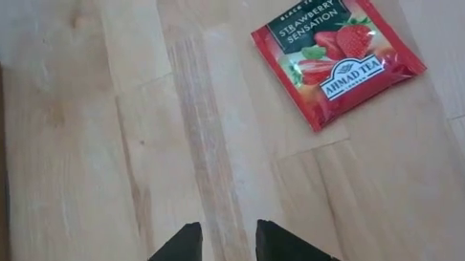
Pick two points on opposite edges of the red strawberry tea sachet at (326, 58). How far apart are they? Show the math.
Physical span ≈ 6.3 cm
Edge pixels: (285, 86), (384, 22)
Span in pixels = sqrt((384 - 285)^2 + (86 - 22)^2) = 118 px
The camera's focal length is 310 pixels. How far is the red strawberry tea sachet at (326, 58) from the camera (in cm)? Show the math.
Distance = focal length * physical span / span in pixels = 310 * 6.3 / 118 = 16.6 cm
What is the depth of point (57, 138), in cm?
24.2
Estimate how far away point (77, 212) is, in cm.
22.6
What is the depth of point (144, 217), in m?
0.208
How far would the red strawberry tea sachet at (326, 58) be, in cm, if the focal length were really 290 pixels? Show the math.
Distance = focal length * physical span / span in pixels = 290 * 6.3 / 118 = 15.5 cm
